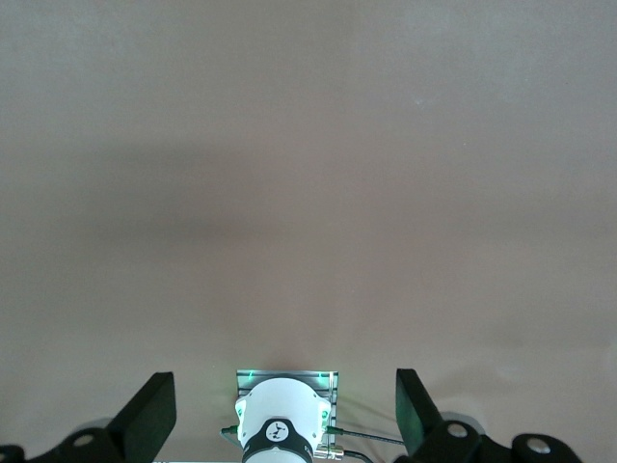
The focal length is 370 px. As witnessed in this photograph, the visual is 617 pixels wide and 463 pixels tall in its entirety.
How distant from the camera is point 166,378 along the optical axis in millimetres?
152

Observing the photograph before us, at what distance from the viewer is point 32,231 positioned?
0.605 meters

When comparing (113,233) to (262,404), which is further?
(262,404)

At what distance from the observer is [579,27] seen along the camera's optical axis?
48.8cm

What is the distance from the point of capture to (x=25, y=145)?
550 mm

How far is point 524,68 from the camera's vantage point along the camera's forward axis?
508 mm

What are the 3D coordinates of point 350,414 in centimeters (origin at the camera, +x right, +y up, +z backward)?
(8.0, -36.8, -76.7)

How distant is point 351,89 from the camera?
519 mm

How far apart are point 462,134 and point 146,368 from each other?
69.9 cm

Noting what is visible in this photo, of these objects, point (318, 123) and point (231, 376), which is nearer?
point (318, 123)

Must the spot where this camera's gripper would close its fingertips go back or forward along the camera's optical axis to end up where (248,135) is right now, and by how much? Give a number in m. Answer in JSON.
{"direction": "forward", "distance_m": 0.380}

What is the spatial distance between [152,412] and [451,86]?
1.753ft

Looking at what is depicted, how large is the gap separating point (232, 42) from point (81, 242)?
1.319ft

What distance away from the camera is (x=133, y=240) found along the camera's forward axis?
2.005ft

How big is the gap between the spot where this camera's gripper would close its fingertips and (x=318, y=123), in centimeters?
43.6

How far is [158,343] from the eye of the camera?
27.34 inches

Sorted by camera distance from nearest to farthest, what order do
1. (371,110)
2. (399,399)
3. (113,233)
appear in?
(399,399), (371,110), (113,233)

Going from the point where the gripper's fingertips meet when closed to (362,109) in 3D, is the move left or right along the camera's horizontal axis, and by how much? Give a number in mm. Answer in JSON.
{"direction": "right", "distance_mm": 82}

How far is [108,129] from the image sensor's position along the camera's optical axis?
54.1cm

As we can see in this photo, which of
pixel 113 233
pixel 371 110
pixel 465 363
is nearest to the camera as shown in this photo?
pixel 371 110

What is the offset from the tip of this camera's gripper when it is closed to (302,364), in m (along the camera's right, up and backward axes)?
(-0.007, -0.183, -0.549)

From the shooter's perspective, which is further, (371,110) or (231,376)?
(231,376)

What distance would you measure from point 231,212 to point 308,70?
239mm

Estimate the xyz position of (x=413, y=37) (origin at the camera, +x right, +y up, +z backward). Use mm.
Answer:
(135, 264, -493)

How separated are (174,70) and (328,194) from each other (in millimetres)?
278

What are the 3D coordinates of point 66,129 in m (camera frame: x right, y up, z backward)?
(-0.359, 0.155, -0.541)

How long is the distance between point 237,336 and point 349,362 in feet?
0.713
